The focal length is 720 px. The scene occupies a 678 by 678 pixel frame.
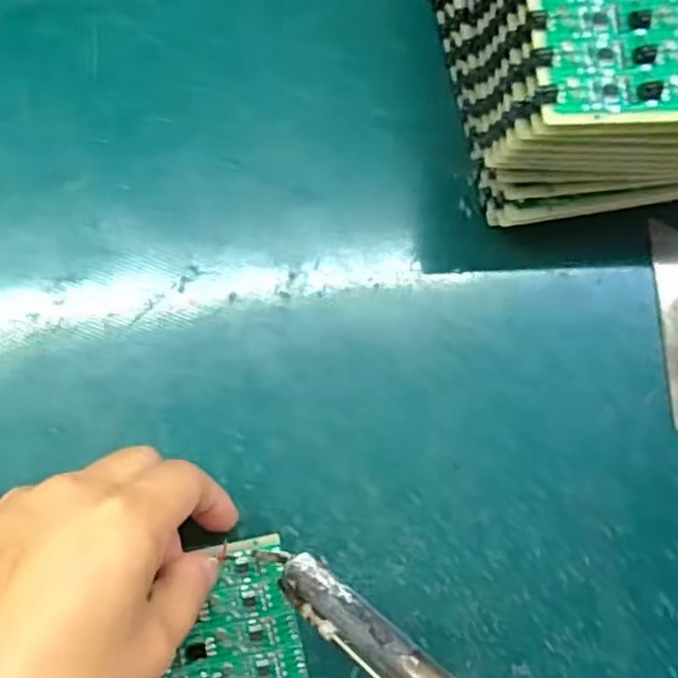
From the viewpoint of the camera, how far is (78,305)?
0.955 ft

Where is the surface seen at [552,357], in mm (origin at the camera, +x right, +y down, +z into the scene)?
(90, 12, 325)

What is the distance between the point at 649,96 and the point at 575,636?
20.4 centimetres

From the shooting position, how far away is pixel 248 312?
0.997 ft

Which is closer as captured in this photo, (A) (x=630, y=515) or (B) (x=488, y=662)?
(B) (x=488, y=662)

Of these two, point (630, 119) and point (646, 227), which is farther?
point (646, 227)

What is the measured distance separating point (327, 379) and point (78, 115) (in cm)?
15.3

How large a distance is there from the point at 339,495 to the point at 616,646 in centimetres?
13.0

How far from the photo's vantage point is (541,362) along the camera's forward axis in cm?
32.4

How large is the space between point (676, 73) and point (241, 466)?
0.211 meters

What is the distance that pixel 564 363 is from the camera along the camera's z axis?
325 millimetres

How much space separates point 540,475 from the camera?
1.014 ft

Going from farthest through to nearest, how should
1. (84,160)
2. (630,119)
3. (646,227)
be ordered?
1. (646,227)
2. (84,160)
3. (630,119)

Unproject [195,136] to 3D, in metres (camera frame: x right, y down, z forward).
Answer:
(-0.064, -0.083, 0.321)

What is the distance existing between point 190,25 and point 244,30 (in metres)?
0.023

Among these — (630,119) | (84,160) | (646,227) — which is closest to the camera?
(630,119)

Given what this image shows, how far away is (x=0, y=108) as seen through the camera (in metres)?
0.302

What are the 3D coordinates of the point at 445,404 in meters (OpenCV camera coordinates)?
(0.043, 0.031, 0.311)

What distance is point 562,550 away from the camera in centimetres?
30.1

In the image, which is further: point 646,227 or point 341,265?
point 646,227

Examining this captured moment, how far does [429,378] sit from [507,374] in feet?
0.114

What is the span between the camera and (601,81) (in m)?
0.278

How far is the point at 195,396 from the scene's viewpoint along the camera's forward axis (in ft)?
0.954
